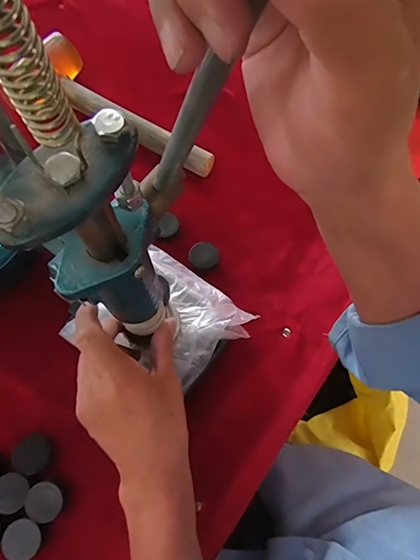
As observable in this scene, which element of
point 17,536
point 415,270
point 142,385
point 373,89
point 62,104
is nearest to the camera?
point 373,89

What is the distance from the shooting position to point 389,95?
0.11 metres

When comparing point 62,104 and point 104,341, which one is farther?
point 104,341

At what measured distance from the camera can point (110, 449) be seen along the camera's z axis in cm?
29.2

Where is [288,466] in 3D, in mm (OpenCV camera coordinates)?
(105, 250, 509)

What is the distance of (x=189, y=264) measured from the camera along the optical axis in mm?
423

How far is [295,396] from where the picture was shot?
1.280 ft

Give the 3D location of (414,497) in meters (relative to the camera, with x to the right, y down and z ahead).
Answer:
(0.253, 0.268, 0.466)

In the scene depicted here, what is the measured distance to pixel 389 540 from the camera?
0.937 feet

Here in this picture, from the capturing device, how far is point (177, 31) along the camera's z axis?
0.416 feet

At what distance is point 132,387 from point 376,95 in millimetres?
230

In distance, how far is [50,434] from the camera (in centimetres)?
36.6

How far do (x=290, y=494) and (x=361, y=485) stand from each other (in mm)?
93

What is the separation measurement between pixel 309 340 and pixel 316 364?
28 millimetres

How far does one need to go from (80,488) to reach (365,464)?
373mm

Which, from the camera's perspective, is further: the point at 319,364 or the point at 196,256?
the point at 196,256

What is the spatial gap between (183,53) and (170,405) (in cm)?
23.6

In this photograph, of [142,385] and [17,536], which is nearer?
[142,385]

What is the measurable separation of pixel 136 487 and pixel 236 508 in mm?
117

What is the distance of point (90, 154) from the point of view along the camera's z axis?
164 mm

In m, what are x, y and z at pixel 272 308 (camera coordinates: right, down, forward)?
(0.070, 0.033, 0.428)

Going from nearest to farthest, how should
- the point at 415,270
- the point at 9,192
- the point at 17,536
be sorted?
the point at 9,192, the point at 415,270, the point at 17,536

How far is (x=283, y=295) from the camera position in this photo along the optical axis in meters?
0.43
